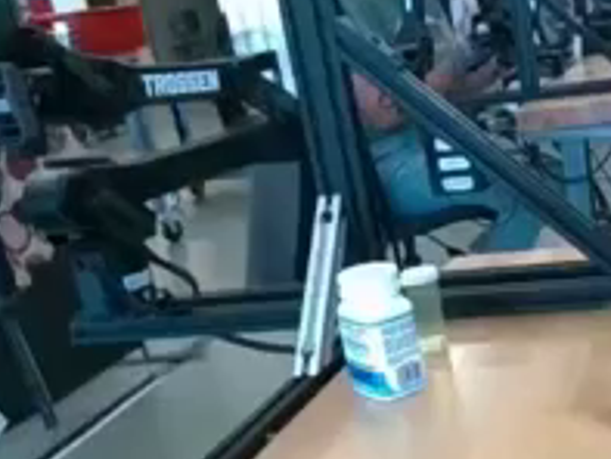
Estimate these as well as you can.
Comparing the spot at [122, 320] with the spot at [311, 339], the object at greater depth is the spot at [122, 320].
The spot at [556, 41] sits 96.6 in from the camera.
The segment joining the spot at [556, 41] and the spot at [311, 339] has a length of 74.7 in.
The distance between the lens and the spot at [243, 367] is 32.7 in.
